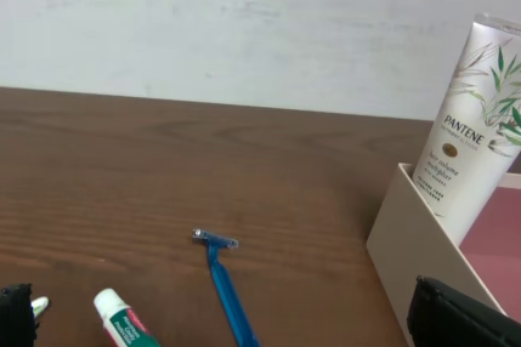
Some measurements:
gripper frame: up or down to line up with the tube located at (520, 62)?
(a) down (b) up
b
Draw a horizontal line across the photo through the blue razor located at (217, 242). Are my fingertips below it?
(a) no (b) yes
b
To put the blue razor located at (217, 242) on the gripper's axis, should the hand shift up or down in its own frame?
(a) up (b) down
b
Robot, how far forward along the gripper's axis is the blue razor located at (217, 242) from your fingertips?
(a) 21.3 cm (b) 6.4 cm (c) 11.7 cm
a
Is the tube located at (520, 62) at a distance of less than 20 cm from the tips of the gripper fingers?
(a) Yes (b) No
b
